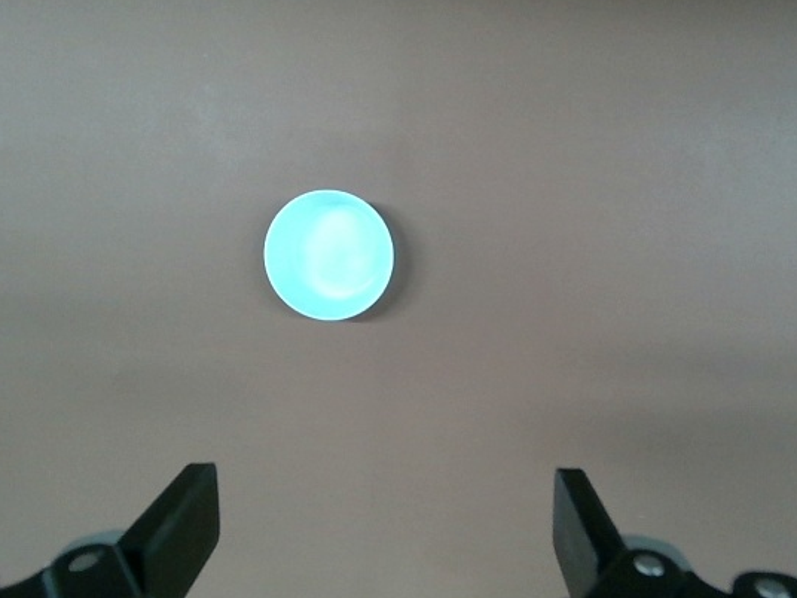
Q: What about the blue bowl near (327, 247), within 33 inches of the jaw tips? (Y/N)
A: Y
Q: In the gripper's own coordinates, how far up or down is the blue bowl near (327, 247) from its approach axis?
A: up 1.4 inches
